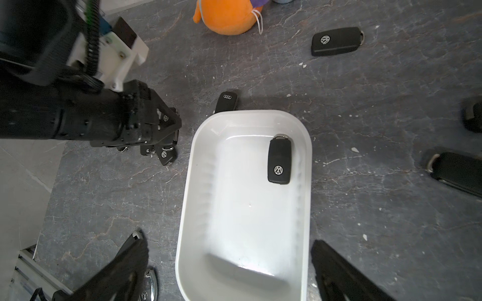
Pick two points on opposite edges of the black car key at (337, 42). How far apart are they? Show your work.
Actual size ~ 3.5 cm
Edge pixels: (335, 29), (339, 53)
Apparent size = sqrt((339 - 335)**2 + (53 - 29)**2) = 24 px
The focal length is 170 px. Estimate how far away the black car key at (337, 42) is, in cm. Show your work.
Depth = focal length * actual size / apparent size = 170 * 3.5 / 24 = 24.8 cm
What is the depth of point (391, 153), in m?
0.220
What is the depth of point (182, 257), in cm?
23.8
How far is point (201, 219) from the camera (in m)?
0.277
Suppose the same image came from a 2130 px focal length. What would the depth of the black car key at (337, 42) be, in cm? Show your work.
Depth = focal length * actual size / apparent size = 2130 * 3.5 / 24 = 310.6 cm
